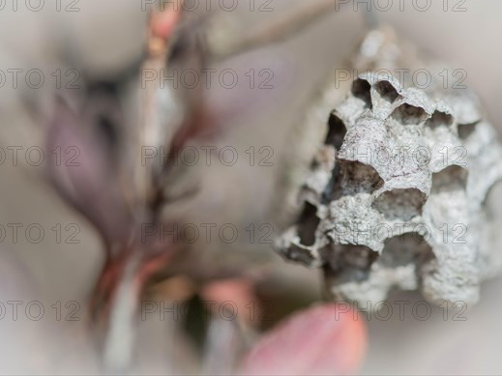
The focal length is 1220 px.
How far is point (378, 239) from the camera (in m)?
0.117
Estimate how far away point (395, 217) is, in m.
0.118
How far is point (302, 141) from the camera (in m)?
0.133
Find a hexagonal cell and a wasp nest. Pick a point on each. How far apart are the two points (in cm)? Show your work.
Hexagonal cell: pixel (400, 203), depth: about 11.7 cm
Wasp nest: pixel (404, 191), depth: about 11.7 cm
Offset in the image plane: about 0.1 cm
Depth offset = 11.7 - 11.7 = 0.0 cm
Distance = sqrt(offset in the image plane^2 + depth offset^2) = sqrt(0.1^2 + 0.0^2) = 0.1 cm
